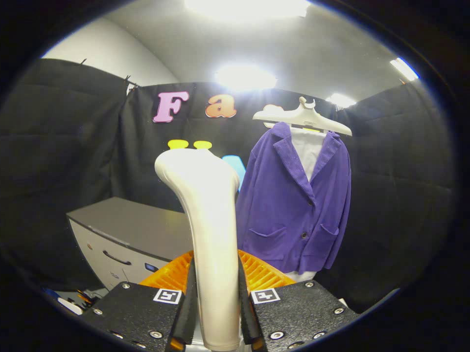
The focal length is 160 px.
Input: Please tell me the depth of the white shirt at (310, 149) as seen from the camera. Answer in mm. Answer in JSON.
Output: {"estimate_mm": 490}
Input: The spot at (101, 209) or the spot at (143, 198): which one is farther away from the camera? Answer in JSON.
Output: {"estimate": "spot at (143, 198)"}
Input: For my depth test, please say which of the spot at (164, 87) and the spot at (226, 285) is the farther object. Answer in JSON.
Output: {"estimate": "spot at (164, 87)"}
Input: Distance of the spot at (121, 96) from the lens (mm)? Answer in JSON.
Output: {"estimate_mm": 913}
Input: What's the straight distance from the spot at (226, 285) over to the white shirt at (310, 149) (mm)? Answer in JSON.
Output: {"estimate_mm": 514}
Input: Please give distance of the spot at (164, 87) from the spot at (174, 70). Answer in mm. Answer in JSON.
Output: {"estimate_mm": 1807}
